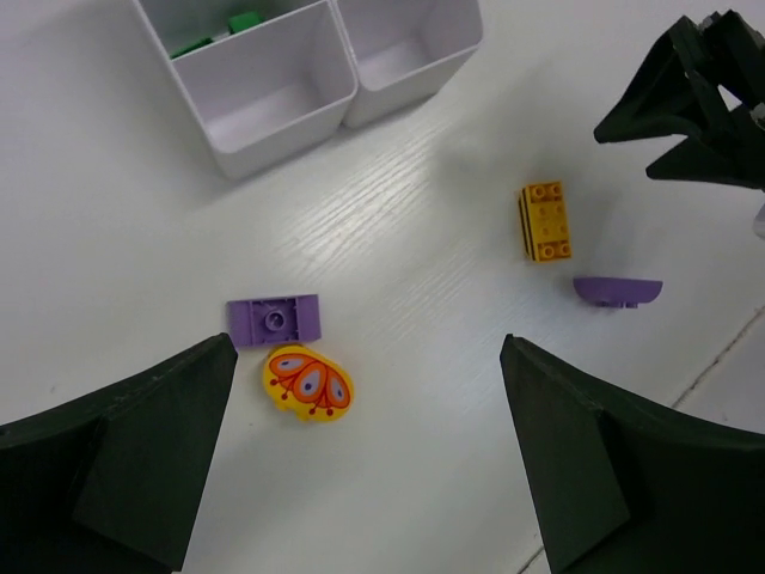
With the yellow lego at [540, 202] as the reference, is the purple lego at [285, 319] to its left or right in the image?
left
In the image, going from the purple lego at [285, 319] to the yellow lego at [540, 202], is the direction up or down?
up
Estimate the width of the yellow lego at [540, 202]: is it above 3 inches? True or false?
False.
Compared with 2 inches, is the purple lego at [285, 319] narrower? True or false?
True.
